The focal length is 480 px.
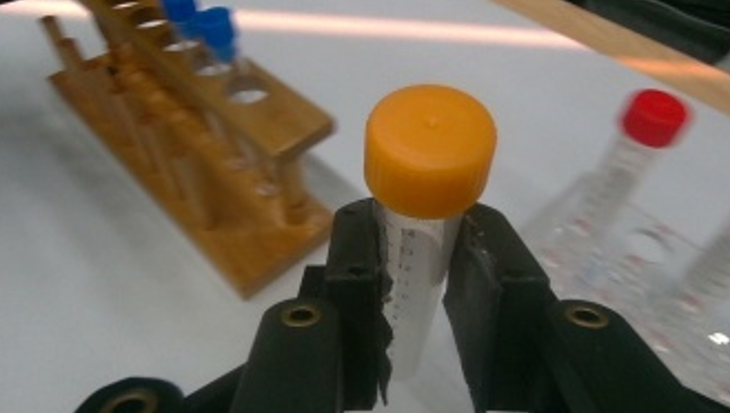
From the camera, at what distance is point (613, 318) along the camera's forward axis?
2.73 inches

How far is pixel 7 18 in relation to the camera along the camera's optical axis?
16.83 inches

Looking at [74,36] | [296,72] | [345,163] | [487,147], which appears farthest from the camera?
[74,36]

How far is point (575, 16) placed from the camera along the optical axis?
496mm

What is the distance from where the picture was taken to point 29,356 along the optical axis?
0.763ft

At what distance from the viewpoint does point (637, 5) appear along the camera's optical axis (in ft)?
5.70

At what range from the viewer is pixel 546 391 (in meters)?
0.07

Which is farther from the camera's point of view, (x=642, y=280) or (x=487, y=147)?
(x=642, y=280)

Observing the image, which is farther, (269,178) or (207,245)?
(269,178)

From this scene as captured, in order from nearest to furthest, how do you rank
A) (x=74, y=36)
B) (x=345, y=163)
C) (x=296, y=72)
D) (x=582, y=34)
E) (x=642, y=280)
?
(x=642, y=280)
(x=345, y=163)
(x=296, y=72)
(x=74, y=36)
(x=582, y=34)

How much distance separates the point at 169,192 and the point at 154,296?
62mm

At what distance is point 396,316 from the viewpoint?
102mm

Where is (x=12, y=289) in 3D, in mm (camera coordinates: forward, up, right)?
(256, -45, -188)

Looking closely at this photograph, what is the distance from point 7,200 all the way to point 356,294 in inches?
12.24

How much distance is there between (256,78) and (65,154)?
171 millimetres

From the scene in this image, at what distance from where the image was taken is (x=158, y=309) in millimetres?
250

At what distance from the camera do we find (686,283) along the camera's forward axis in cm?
18.7

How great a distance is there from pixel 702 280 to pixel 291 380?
0.18m

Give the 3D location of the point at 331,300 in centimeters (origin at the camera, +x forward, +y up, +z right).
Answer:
(7.5, -1.5, -0.5)

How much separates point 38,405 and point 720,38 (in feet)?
6.68

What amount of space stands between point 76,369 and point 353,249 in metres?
0.21

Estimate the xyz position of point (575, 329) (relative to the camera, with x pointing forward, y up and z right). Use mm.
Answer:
(66, -17, 29)

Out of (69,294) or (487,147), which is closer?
(487,147)
